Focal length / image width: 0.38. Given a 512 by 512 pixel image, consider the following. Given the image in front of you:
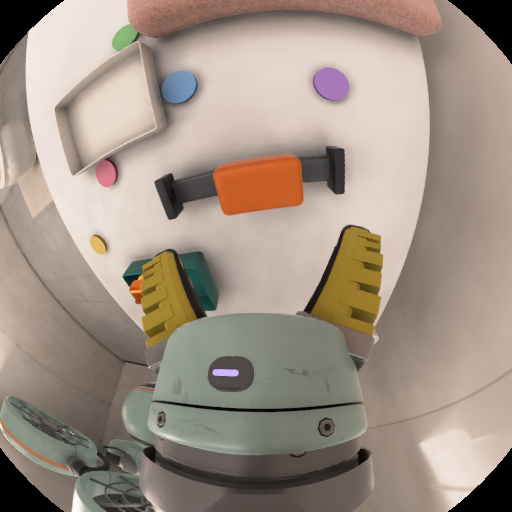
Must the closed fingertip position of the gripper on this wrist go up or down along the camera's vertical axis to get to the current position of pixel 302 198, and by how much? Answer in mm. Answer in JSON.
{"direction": "up", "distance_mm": 63}

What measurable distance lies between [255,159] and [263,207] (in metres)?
0.054

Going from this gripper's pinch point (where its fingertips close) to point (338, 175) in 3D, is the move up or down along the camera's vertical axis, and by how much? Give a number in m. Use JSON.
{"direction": "up", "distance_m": 0.100}

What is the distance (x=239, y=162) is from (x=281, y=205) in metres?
0.065

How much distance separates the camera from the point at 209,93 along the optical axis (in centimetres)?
18.6

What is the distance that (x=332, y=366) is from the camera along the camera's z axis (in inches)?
1.48

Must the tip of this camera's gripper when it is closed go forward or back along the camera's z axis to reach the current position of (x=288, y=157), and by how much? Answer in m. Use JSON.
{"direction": "forward", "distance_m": 0.055}

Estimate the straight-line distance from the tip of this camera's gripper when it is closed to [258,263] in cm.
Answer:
24.2

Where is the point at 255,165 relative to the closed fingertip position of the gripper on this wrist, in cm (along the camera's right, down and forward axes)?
(-0.2, -9.1, 5.6)

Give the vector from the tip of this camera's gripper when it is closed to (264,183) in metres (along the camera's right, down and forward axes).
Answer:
(0.007, -0.075, 0.066)

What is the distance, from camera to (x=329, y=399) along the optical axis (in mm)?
30

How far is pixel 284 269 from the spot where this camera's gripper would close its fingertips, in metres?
0.257

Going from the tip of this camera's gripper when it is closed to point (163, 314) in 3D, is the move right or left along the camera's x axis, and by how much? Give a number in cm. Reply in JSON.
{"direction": "left", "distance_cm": 4.0}

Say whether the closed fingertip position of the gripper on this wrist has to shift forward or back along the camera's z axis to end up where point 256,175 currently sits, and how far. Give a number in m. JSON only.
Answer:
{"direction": "forward", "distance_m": 0.061}

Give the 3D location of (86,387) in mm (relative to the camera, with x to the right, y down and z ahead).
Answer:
(-3395, 2634, 2118)

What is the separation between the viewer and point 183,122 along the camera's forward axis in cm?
20.9

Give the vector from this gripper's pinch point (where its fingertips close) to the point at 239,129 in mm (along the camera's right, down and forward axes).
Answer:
(-24, -172, 101)

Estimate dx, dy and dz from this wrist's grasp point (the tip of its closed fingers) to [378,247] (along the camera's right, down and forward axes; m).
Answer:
(0.059, -0.006, -0.036)

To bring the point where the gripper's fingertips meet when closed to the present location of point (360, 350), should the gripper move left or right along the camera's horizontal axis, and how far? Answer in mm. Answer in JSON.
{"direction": "right", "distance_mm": 28}

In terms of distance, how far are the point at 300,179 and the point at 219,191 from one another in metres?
0.084
